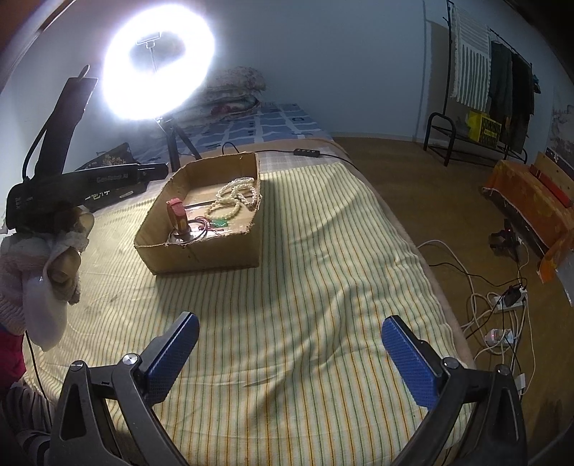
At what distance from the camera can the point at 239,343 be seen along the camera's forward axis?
21.1 centimetres

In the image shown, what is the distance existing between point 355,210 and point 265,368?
0.906 ft

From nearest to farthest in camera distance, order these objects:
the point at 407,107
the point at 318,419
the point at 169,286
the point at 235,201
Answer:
the point at 318,419 < the point at 169,286 < the point at 235,201 < the point at 407,107

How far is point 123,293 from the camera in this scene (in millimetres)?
259

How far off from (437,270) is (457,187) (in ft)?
2.78

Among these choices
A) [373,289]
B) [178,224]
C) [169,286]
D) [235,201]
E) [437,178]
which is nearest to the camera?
[373,289]

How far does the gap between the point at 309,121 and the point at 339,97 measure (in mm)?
845

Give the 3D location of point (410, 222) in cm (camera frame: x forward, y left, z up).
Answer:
(86.2, -54.1, 12.1)

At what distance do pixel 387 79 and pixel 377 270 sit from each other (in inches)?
74.89

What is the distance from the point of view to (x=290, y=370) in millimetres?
187

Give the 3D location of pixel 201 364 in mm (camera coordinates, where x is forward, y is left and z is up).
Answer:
(196, 90, -120)

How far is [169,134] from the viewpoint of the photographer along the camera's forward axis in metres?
0.43

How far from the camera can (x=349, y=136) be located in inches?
66.19

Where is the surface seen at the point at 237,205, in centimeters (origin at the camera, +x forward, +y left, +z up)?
(36.8, 8.7, 7.5)

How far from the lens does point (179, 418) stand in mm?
150

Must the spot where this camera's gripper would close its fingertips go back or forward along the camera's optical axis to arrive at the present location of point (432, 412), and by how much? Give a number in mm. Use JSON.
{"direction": "back", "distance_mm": 87}

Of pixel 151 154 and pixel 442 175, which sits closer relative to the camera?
pixel 151 154

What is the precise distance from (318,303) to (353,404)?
0.12 metres

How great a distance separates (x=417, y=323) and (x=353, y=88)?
72.44 inches

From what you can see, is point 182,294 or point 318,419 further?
point 182,294

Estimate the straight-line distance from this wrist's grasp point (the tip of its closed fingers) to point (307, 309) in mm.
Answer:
109

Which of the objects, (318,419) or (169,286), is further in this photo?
(169,286)

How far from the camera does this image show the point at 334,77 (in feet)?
4.26

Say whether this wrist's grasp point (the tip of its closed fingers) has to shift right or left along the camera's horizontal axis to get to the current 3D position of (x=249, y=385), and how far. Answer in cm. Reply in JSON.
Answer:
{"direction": "left", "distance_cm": 3.8}

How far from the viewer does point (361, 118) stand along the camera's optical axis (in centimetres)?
156.4

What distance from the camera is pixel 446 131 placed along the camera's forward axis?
1241 mm

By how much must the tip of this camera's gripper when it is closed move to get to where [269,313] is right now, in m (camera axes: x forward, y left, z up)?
(0.103, 0.021, -0.033)
